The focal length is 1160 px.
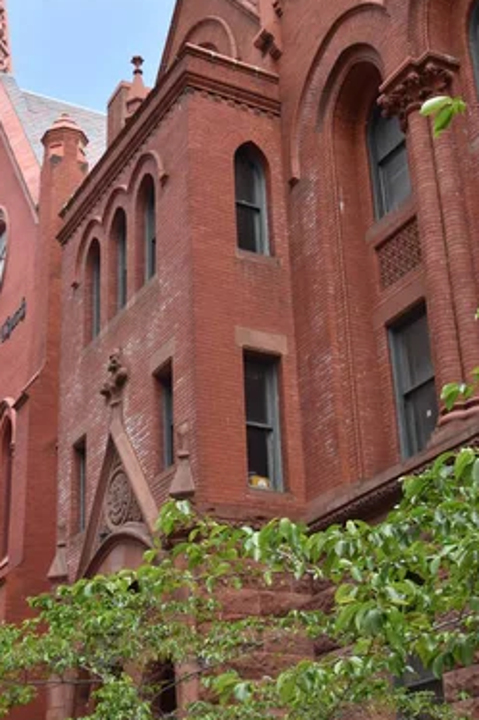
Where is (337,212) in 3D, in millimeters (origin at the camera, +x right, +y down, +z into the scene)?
(1449, -2174, 17238)

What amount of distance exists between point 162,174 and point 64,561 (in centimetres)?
662

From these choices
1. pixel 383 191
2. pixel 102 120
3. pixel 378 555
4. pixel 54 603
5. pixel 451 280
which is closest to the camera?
pixel 378 555

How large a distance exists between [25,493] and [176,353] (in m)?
7.13

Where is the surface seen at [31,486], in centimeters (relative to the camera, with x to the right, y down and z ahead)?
(-409, 248, 2278)

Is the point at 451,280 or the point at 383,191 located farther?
the point at 383,191

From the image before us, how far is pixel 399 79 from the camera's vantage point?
15.6m

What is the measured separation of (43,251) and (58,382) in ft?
11.3

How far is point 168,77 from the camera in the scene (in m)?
18.7

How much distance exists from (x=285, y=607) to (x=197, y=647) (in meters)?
4.15

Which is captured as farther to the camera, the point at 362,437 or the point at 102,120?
the point at 102,120

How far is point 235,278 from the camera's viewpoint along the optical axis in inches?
682

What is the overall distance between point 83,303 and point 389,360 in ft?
24.2

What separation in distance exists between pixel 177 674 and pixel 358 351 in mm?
5575

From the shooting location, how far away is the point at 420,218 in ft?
48.9

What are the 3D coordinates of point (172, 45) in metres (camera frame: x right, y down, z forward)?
(-1.37, -6.41, 23.75)

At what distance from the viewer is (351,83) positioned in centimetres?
1789

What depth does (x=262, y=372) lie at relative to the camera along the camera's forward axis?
17.3 metres

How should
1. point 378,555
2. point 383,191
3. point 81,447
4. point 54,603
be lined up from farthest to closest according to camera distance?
point 81,447, point 383,191, point 54,603, point 378,555

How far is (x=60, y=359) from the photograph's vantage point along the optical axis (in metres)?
22.4

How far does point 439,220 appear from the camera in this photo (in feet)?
48.2

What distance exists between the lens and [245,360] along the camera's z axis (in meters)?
17.3

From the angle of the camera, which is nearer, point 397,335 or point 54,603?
point 54,603
